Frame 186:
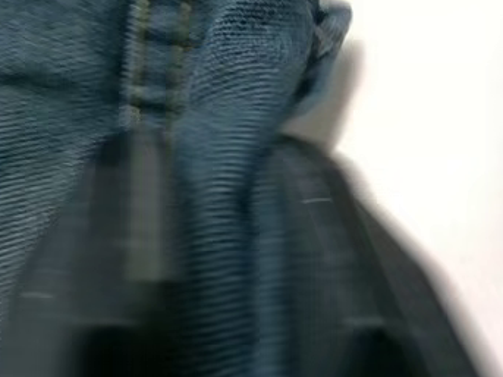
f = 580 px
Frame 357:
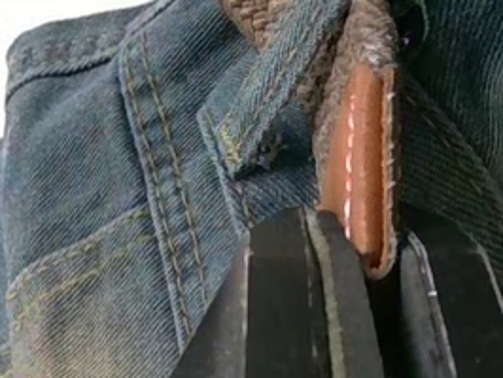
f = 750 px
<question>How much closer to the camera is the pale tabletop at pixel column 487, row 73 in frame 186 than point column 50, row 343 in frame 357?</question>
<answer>0.078 m</answer>
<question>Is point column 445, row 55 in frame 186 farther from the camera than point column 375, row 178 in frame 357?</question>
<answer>yes</answer>
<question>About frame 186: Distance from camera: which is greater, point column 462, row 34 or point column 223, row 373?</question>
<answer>point column 462, row 34</answer>
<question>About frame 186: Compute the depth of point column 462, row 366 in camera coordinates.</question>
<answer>approximately 0.065 m</answer>
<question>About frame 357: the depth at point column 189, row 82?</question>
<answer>approximately 0.172 m</answer>
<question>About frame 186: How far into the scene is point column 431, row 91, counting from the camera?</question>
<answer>approximately 0.105 m</answer>
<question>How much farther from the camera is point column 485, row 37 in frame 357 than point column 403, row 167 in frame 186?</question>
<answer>0.023 m</answer>
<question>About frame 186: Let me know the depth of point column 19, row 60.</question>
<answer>approximately 0.092 m</answer>
